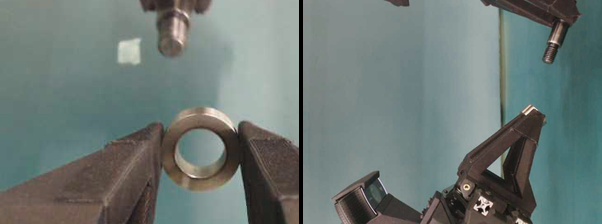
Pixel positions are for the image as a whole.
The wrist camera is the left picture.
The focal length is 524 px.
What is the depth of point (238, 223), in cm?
24.5
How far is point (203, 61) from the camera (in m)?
0.289
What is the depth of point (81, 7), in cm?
29.0
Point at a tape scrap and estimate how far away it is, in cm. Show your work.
Location: (129, 52)
Opposite edges: (117, 52), (140, 52)
Apparent span = 140 - 117 = 23 px
True span ≈ 1.2 cm
Depth = focal length * true span / apparent span = 524 * 1.2 / 23 = 27.3 cm
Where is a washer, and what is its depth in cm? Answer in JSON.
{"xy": [201, 149], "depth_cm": 26.2}
